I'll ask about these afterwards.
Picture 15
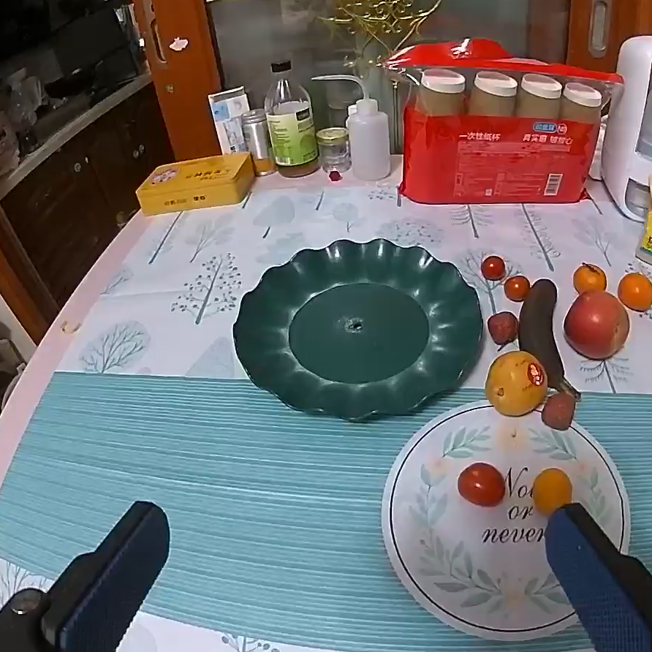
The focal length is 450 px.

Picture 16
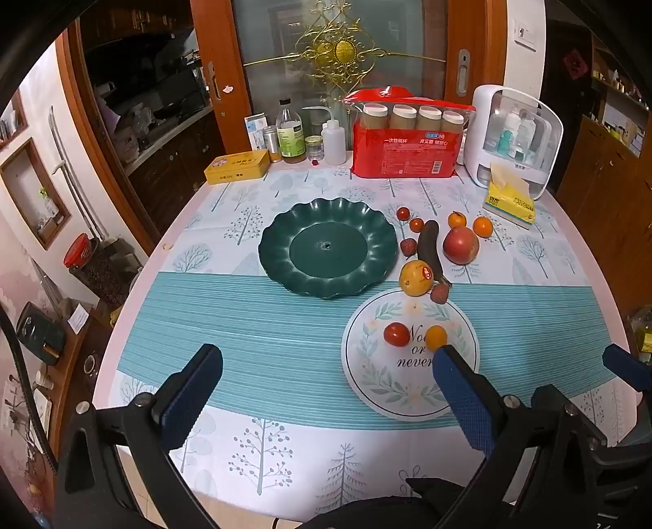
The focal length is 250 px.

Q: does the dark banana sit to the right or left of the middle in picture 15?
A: right
